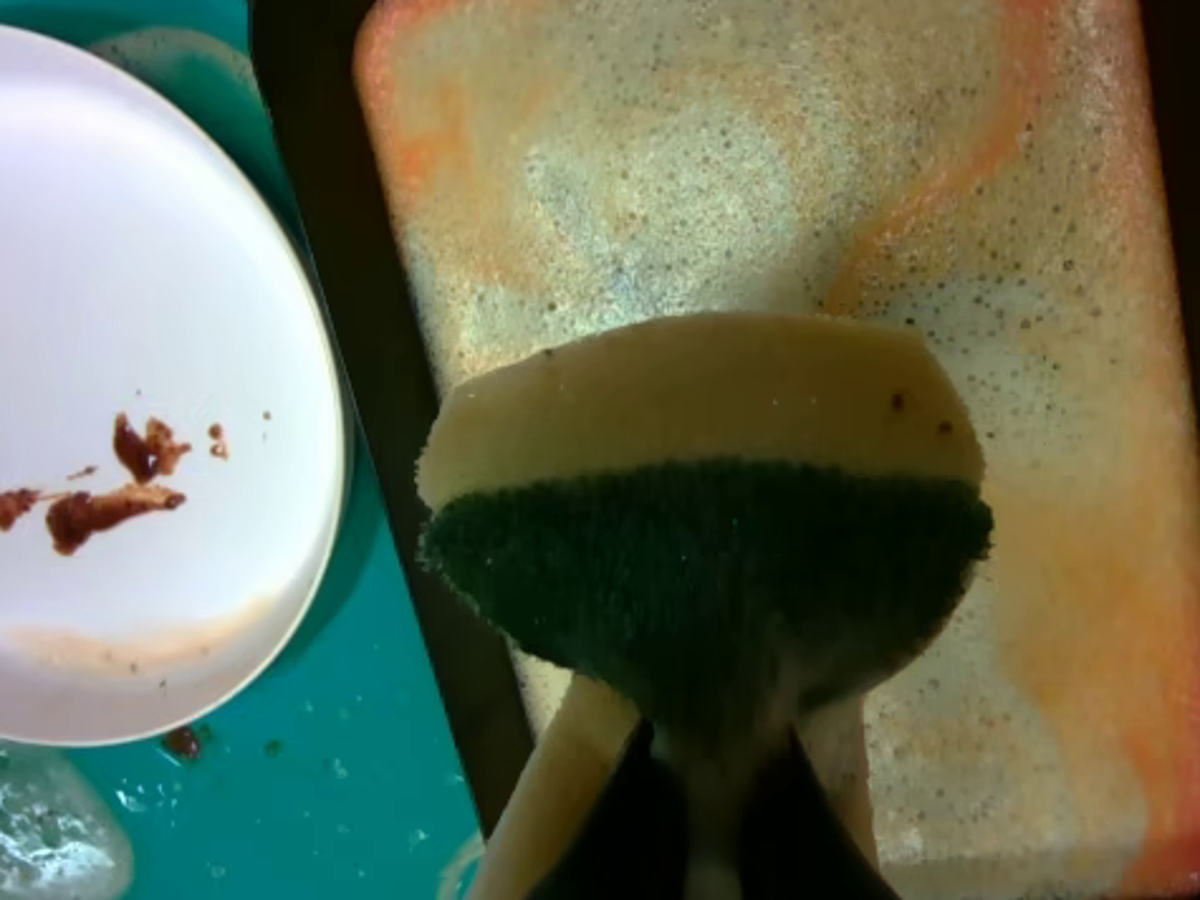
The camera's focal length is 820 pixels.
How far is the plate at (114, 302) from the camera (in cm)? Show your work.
True span: about 18.2 cm
Edges: (127, 77), (127, 739)
Apparent span = 739 - 77 = 662 px
Distance = focal length * true span / apparent span = 820 * 18.2 / 662 = 22.5 cm
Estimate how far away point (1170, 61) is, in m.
0.177
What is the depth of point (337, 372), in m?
0.212
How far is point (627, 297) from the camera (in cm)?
20.0
